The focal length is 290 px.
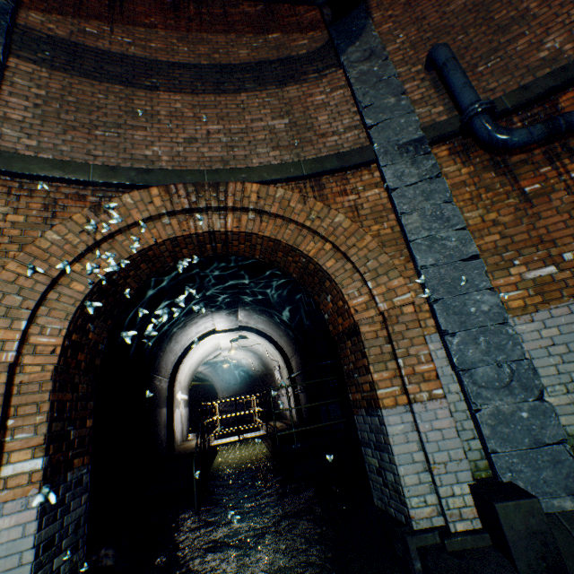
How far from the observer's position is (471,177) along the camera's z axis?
3.75m

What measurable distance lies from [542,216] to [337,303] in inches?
101

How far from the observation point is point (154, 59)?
191 inches

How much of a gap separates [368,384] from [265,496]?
4.90m

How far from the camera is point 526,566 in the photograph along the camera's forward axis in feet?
6.92

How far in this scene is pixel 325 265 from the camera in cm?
375

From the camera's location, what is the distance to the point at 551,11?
3.83 m

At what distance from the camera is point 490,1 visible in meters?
4.28

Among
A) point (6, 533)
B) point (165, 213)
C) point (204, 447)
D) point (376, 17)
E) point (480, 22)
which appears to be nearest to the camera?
point (6, 533)

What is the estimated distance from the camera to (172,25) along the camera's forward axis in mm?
5297

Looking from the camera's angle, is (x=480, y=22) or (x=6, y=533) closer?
(x=6, y=533)

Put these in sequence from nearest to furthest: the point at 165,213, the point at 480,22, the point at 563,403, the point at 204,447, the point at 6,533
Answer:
the point at 6,533, the point at 563,403, the point at 165,213, the point at 480,22, the point at 204,447

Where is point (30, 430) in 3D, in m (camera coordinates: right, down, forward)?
(-2.30, 1.29, 2.58)

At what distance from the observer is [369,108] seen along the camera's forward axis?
427cm

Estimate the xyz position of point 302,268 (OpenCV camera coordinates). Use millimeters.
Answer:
(228, -267, 4168)

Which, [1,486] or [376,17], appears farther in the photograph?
[376,17]

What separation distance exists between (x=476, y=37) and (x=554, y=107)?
5.56ft

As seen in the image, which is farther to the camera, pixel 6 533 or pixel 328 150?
pixel 328 150

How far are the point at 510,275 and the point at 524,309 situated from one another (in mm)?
405

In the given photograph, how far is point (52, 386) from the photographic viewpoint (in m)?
2.77

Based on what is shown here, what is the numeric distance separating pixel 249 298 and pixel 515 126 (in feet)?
21.4

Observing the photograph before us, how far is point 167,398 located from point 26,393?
7.80 meters

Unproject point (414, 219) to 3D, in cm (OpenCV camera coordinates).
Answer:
(159, -84, 358)
